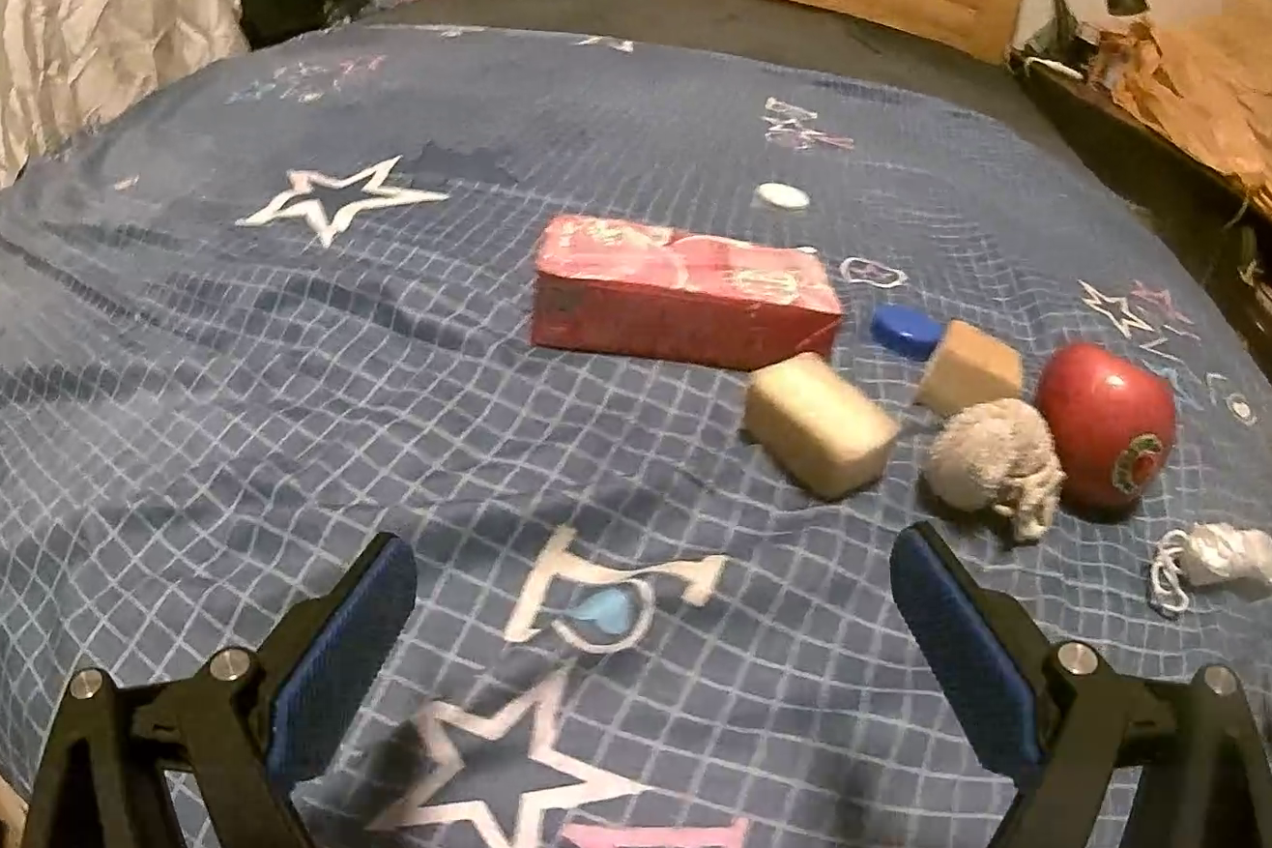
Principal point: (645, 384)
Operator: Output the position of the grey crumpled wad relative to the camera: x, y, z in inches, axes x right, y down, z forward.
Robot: [4.9, 1.2, 7.4]
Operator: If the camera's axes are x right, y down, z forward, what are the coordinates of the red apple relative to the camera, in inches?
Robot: [7.6, 0.8, 7.9]
